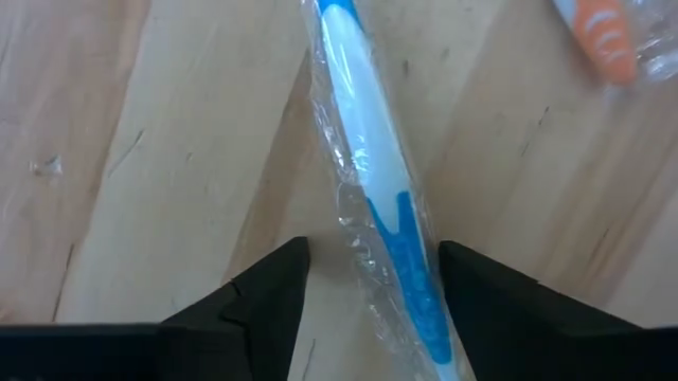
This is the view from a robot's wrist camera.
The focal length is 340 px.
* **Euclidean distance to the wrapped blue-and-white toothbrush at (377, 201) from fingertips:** 2.8 centimeters
